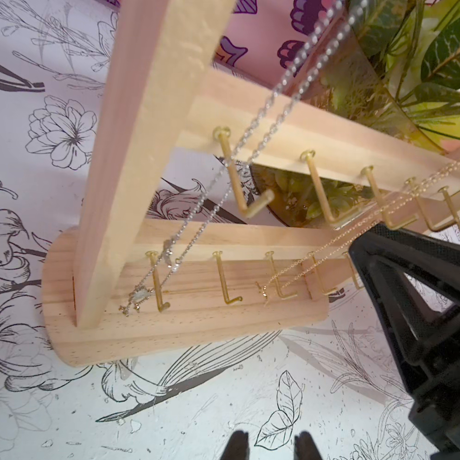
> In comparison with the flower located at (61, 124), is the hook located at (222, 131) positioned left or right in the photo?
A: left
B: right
B
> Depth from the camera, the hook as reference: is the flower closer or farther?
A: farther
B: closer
A
